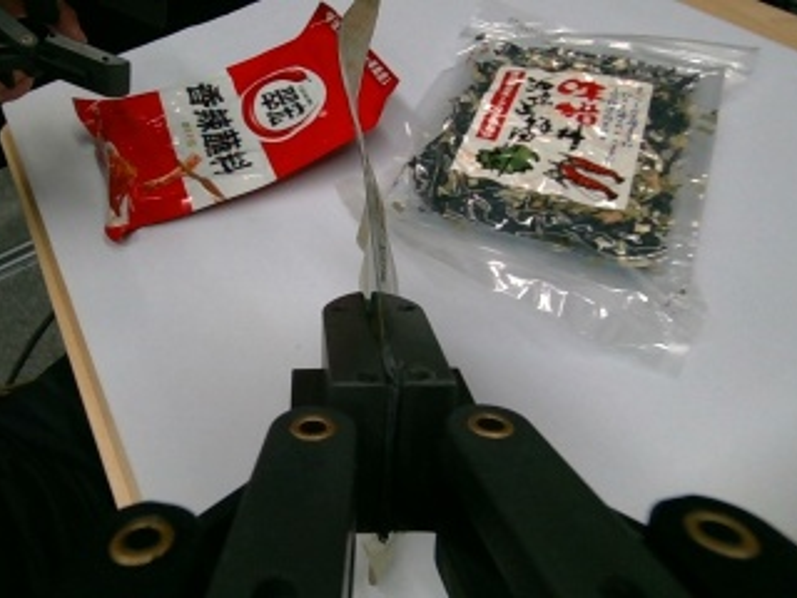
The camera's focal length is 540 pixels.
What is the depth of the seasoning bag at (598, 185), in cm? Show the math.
Physical span ≈ 16.2 cm
Edge pixels: (414, 150), (700, 205)
Span in the image = √((700 - 414)² + (205 - 150)²) = 291 px
Depth = focal length × physical span / span in the image = 540 × 16.2 / 291 = 30.1 cm
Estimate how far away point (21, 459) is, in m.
0.326
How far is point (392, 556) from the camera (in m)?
0.224
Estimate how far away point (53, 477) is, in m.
0.325
